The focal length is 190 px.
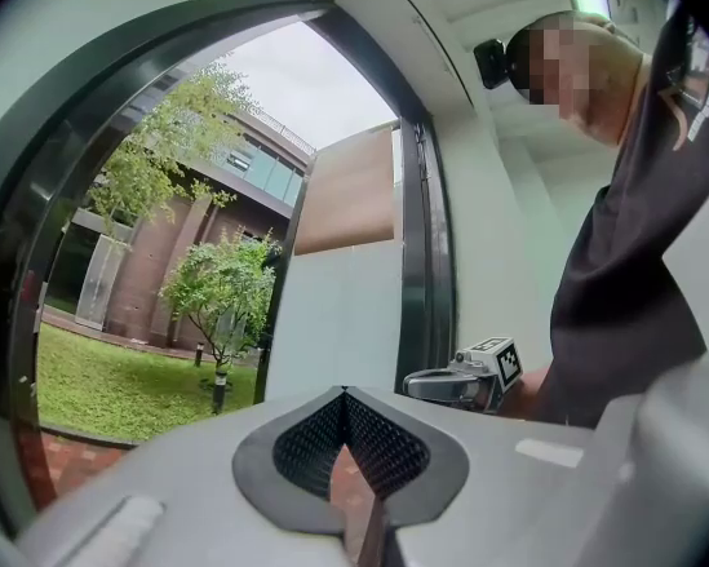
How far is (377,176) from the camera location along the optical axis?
37.93 inches

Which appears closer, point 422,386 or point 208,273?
point 422,386

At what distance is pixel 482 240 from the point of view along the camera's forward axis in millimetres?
692

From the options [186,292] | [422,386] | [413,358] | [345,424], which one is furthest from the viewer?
[186,292]

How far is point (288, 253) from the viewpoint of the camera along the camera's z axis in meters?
1.080

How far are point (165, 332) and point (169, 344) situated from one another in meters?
0.336

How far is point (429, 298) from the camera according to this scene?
0.680 m

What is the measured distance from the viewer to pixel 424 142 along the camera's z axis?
95.0 centimetres

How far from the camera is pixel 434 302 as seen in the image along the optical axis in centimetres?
67.8

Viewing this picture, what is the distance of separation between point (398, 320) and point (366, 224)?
0.470 m

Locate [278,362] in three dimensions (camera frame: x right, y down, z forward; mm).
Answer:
(-374, 389, 871)

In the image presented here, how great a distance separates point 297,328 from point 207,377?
353.9 centimetres

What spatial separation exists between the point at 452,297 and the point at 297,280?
2.365ft

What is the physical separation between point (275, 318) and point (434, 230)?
2.842 ft

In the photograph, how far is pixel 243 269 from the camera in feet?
8.853

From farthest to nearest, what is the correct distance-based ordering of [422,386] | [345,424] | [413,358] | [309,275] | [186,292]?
[186,292] > [309,275] > [413,358] > [422,386] > [345,424]

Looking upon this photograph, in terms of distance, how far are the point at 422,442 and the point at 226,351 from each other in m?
3.830

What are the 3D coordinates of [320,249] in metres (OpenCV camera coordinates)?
(-0.168, -0.171, 0.966)

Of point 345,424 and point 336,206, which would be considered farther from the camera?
point 336,206

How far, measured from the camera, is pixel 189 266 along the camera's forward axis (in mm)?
2488

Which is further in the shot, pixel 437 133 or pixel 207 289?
pixel 207 289

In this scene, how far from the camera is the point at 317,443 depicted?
0.075m

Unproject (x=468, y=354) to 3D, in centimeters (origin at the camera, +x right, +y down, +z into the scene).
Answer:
(19.5, 11.8, 29.6)
